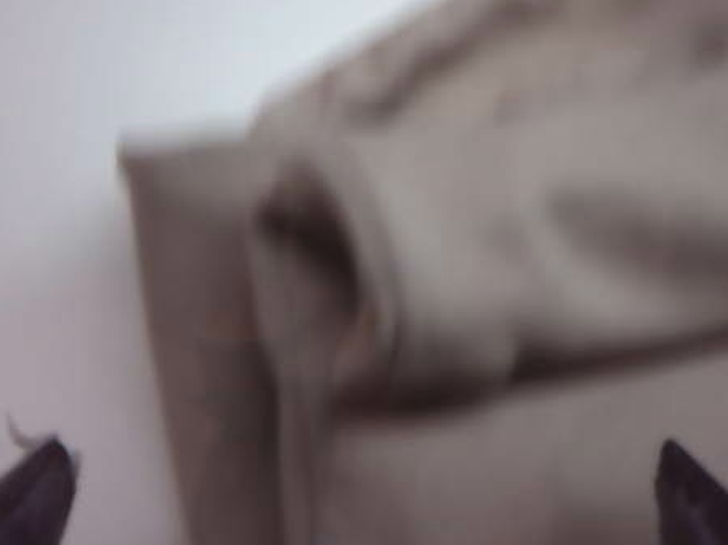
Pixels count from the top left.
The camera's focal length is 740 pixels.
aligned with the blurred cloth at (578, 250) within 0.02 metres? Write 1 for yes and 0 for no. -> 0
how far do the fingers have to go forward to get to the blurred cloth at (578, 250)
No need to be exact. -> 4 centimetres
